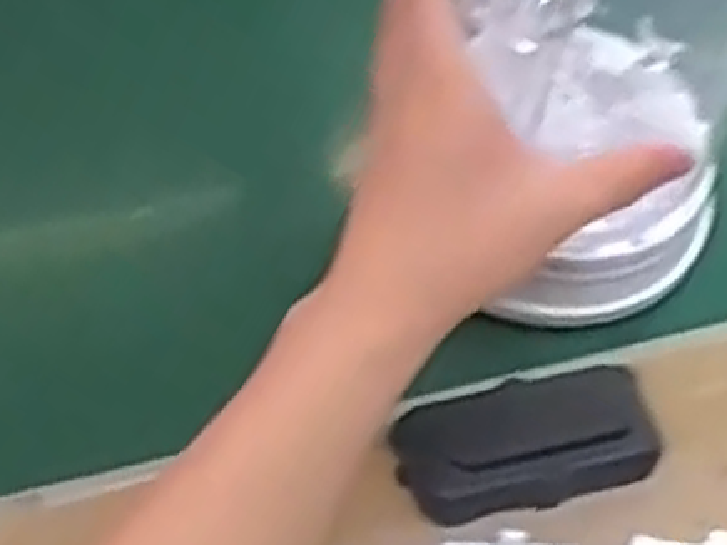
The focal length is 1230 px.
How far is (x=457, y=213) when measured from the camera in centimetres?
46.2

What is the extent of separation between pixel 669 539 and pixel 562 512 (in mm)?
43

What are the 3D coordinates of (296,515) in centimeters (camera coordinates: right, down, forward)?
(-2.4, 8.7, 43.4)

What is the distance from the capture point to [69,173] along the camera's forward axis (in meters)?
0.843

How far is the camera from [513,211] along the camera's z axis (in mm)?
462

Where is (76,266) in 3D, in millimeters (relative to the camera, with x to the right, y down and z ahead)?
(-230, -4, 965)

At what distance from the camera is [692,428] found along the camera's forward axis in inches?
21.24

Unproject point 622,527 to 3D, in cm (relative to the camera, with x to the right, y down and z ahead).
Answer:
(10.4, 10.4, 50.6)

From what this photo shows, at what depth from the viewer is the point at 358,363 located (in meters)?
0.447

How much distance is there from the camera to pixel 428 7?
0.473 m

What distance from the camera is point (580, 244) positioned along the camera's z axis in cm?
54.4

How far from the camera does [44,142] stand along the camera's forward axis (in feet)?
2.637

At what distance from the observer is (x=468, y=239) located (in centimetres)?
46.0

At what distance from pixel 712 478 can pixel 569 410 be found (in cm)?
7.1
